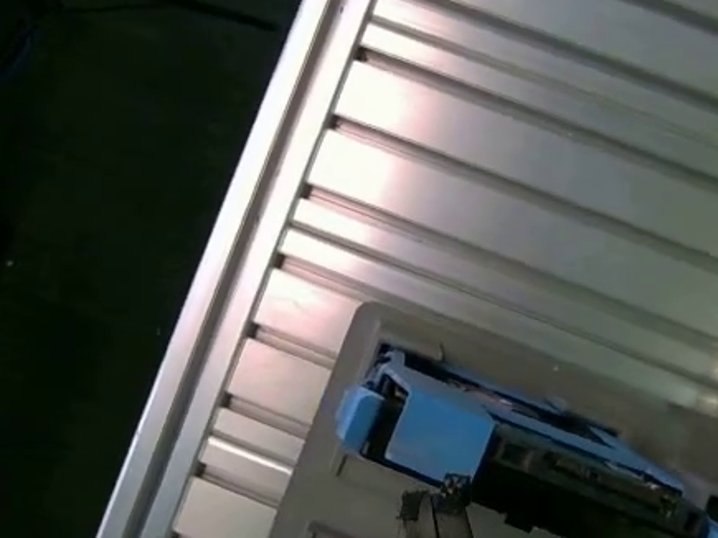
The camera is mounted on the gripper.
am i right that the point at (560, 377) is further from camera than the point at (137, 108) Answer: No.
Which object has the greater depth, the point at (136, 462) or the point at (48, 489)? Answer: I'd go with the point at (48, 489).
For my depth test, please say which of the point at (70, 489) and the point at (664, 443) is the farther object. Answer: the point at (70, 489)
